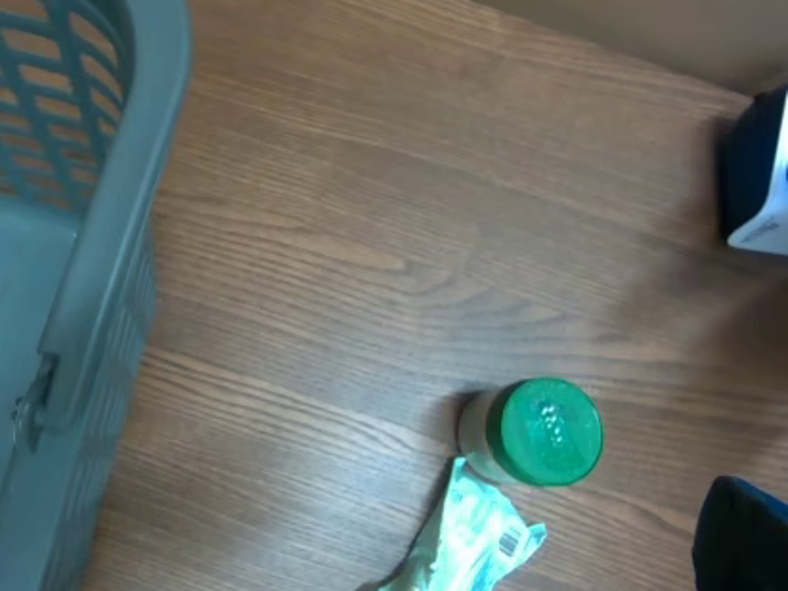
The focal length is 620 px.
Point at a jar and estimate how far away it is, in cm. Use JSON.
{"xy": [532, 421], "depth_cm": 37.3}
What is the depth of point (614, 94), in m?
0.54
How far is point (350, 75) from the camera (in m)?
0.52
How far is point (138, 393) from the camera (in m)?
0.44
